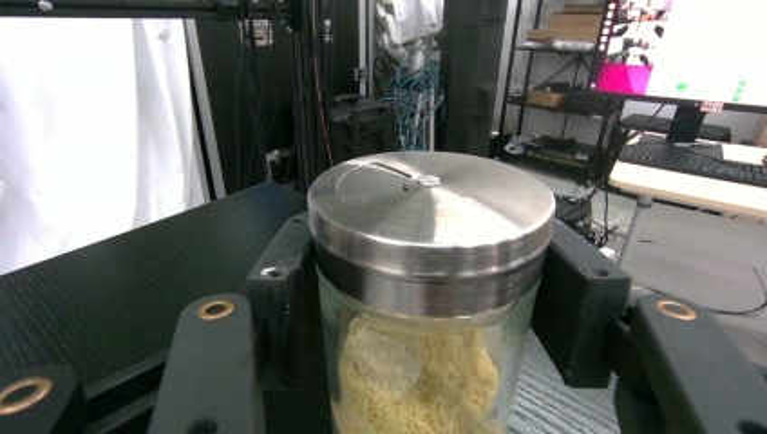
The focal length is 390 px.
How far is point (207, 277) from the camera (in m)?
0.22
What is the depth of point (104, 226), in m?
1.47
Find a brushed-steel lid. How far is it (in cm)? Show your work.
Position in the image: (429, 221)
Opposite edges: (313, 234), (550, 234)
Size in the image = 550 - 313 = 237 px
True size ≈ 4.5 cm
Depth = focal length · true size / size in the image = 390 · 4.5 / 237 = 7.4 cm
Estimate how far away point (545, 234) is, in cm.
7.3
